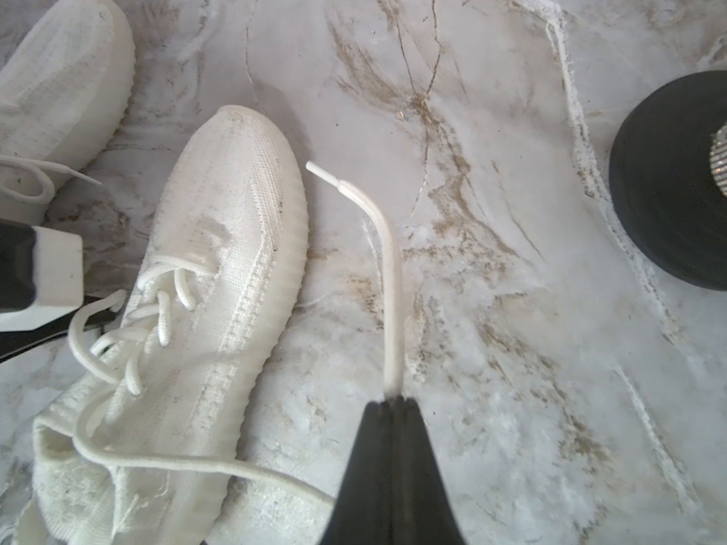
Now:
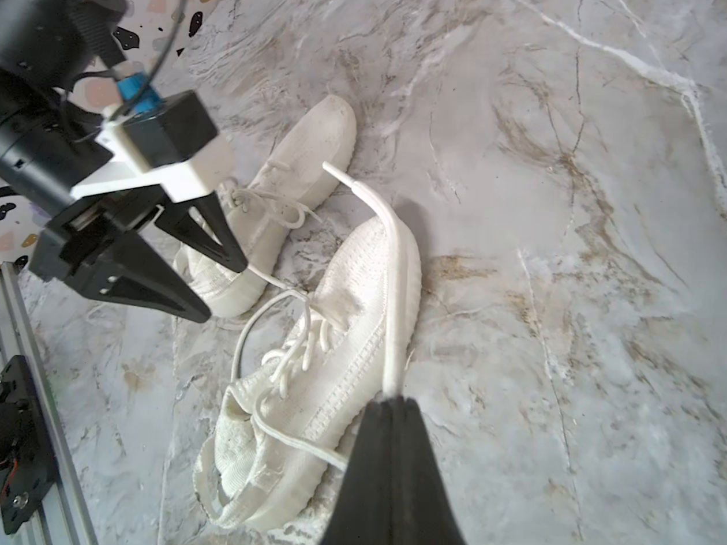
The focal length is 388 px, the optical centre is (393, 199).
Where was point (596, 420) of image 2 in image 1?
[447, 417]
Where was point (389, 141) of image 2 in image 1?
[189, 69]
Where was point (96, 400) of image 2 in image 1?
out of view
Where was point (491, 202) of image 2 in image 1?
[330, 158]
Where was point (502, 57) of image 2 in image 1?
out of view
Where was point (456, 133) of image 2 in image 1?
[281, 60]
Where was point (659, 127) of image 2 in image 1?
[522, 64]
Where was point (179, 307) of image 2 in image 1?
moved
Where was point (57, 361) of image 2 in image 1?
out of view
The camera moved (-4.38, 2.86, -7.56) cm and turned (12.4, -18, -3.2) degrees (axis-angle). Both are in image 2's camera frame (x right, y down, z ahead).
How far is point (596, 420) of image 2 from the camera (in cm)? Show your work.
In image 1: (447, 417)
Lens distortion: small, but non-square pixels can throw off triangulation
Estimated depth ≈ 24.2 cm
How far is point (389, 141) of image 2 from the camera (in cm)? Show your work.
In image 1: (189, 69)
Lens distortion: small, but non-square pixels can throw off triangulation
Estimated depth ≈ 39.7 cm
